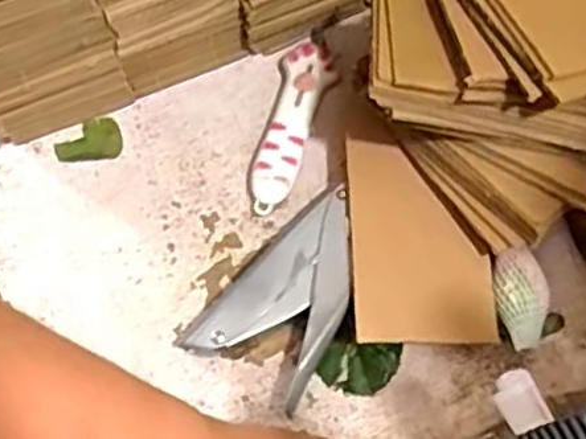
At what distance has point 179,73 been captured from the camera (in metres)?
0.537

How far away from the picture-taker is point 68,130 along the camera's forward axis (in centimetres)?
53.1

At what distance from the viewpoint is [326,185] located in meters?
0.525

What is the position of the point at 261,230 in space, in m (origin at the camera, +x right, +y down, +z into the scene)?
(-0.020, 0.007, 0.512)

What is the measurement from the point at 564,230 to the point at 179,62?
25.9 centimetres

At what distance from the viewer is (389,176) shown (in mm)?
490

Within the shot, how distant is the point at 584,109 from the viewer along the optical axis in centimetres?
44.3

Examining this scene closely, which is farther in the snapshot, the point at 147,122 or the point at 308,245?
the point at 147,122

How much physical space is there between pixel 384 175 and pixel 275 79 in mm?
106

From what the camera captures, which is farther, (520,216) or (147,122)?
(147,122)

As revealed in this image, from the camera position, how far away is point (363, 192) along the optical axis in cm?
48.7

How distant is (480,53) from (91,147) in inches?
9.85

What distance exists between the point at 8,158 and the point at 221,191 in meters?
0.139

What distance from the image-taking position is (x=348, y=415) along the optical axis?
0.473m

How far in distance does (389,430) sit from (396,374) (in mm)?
31

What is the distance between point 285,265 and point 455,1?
172 mm

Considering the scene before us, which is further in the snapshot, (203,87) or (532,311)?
(203,87)

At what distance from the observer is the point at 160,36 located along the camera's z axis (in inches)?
19.42

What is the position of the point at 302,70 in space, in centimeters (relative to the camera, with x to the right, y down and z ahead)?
(0.6, -9.5, 52.9)

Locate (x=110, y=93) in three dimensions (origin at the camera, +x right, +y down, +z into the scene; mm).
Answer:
(-115, -80, 521)

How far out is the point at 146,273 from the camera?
1.645 feet
